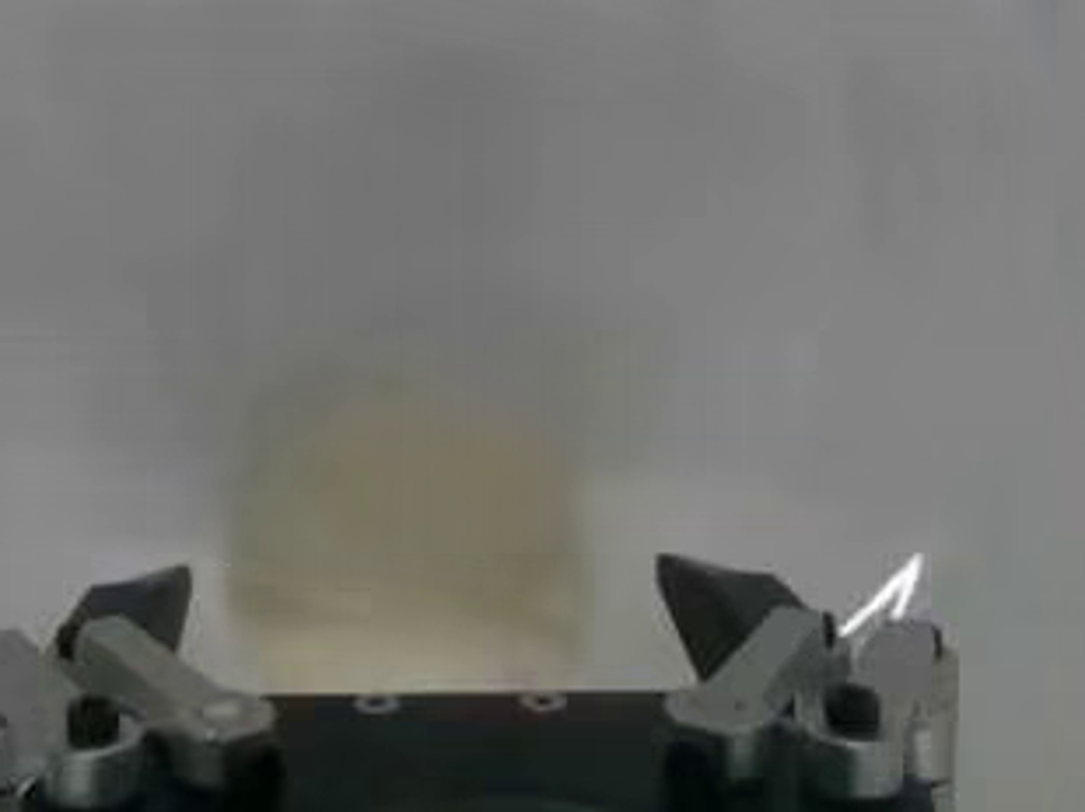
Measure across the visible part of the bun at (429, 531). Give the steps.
Physical size ≈ 8.0 cm
Endpoints: (228, 540), (578, 526)
Apparent size = √((578 - 228)² + (540 - 526)²) = 350 px
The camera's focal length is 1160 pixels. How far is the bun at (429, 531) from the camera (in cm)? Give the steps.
Distance from the camera = focal length · physical size / apparent size = 1160 · 8.0 / 350 = 26.5 cm
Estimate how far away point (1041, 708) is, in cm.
31.8
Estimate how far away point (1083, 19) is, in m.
0.302
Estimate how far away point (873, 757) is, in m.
0.147
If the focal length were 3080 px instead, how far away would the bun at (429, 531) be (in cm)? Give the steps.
Distance from the camera = focal length · physical size / apparent size = 3080 · 8.0 / 350 = 70.4 cm
